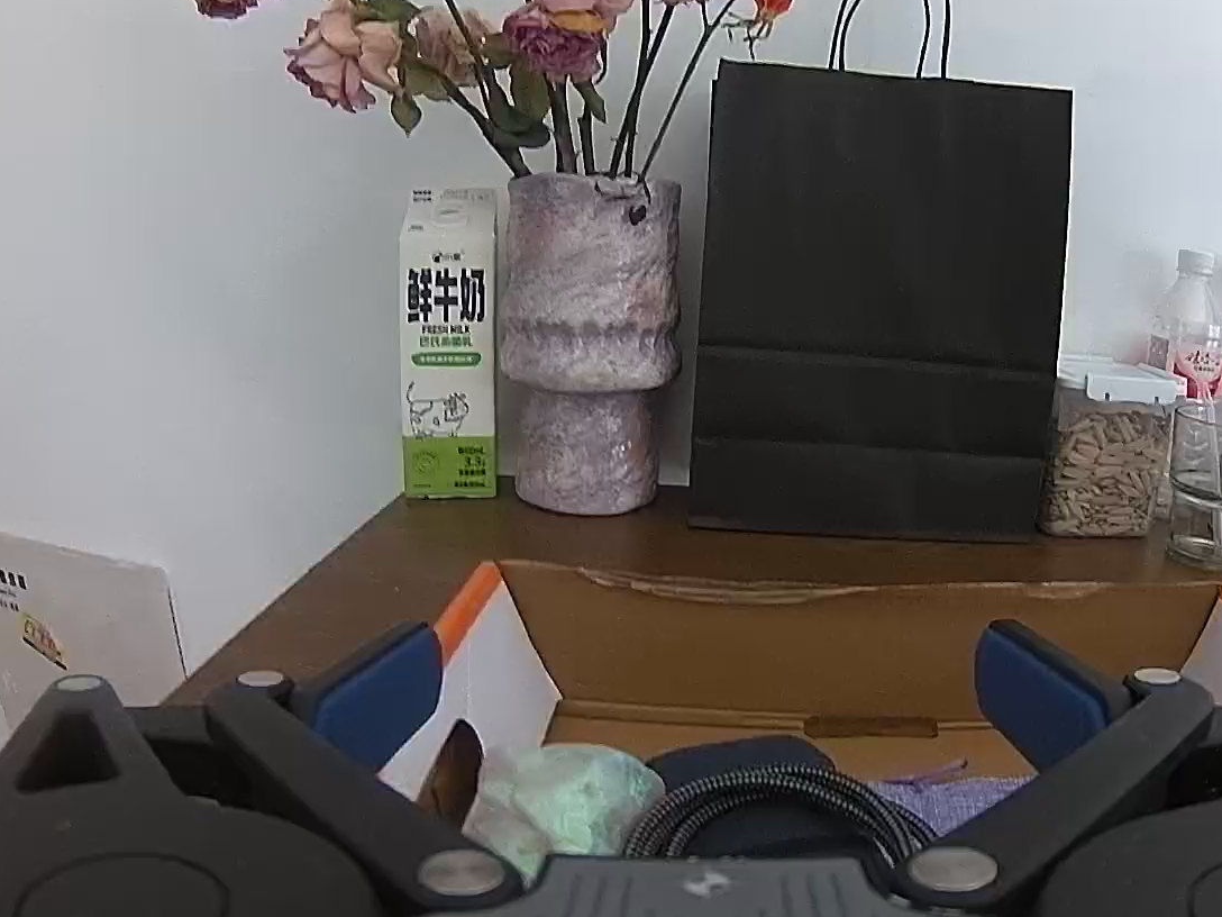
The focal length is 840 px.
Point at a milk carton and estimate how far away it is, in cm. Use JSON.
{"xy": [448, 342], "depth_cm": 59.7}
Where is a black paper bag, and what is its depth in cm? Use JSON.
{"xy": [881, 309], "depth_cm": 56.4}
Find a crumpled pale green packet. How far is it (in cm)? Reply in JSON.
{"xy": [564, 799], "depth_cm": 20.9}
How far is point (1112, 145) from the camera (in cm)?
62.7
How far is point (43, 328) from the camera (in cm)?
71.7
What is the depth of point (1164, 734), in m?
0.079
